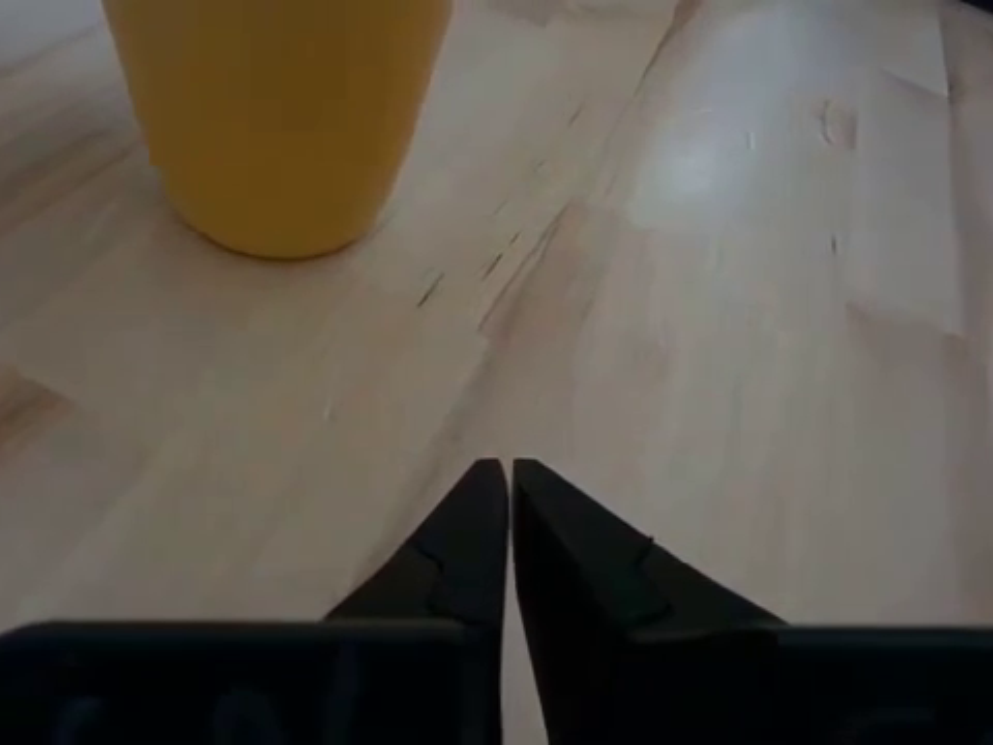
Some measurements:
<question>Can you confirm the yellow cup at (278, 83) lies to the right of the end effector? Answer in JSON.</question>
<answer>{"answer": false}</answer>
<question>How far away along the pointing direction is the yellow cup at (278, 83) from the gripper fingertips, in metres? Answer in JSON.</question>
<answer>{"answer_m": 0.043}</answer>
